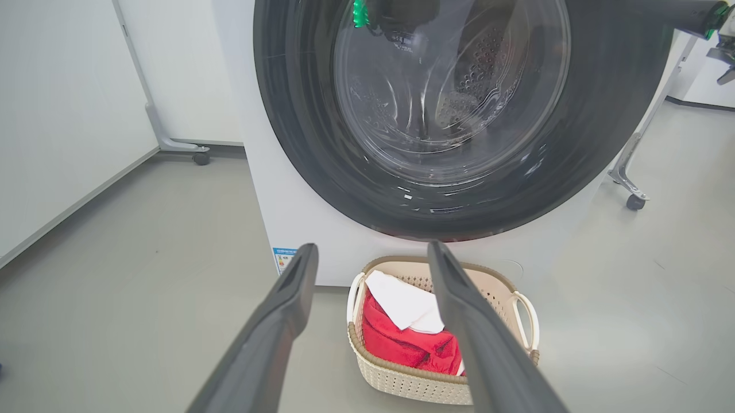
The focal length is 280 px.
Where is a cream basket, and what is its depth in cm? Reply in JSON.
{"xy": [406, 382], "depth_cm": 37.2}
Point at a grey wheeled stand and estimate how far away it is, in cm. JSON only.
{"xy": [169, 145], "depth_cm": 114.9}
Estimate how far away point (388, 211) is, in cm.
44.4
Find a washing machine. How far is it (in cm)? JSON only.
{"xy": [440, 113], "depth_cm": 42.8}
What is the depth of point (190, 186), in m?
1.008
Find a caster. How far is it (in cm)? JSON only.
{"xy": [634, 204], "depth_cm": 94.7}
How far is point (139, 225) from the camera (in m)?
0.822
